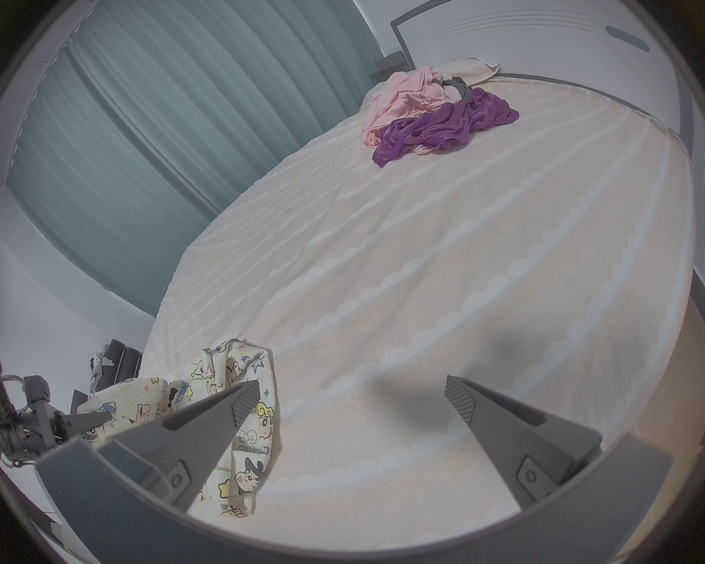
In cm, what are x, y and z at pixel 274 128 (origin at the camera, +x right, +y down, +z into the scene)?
(-53.5, -106.5, 111.2)

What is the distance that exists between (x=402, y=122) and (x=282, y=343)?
1.648 feet

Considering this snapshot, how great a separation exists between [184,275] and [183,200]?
900 mm

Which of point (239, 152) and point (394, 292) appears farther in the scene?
point (239, 152)

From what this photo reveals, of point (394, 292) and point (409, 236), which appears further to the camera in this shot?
point (409, 236)

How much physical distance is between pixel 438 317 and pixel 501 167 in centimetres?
25.6

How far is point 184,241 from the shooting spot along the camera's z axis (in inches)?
53.42

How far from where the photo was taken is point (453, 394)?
0.09 metres

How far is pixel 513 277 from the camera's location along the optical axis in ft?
0.50

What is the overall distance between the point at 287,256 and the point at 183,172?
150.4 centimetres

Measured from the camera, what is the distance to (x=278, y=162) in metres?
1.28

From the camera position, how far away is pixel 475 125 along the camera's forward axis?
0.29 m

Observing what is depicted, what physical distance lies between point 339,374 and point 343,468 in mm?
85

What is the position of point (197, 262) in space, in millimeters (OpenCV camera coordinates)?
(-667, -87, 717)

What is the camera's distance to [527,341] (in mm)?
120

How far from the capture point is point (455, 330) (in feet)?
0.51

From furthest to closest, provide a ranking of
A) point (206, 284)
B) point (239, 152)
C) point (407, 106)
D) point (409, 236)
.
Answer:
point (239, 152)
point (206, 284)
point (407, 106)
point (409, 236)

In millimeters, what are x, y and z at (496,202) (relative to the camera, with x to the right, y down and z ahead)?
(178, -98, 202)

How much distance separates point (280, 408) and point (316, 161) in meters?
0.73

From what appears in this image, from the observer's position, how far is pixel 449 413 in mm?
122

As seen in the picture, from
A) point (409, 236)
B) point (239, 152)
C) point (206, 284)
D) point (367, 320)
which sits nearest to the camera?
point (367, 320)

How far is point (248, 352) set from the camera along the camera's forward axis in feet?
0.76

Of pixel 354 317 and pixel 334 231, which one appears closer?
pixel 354 317
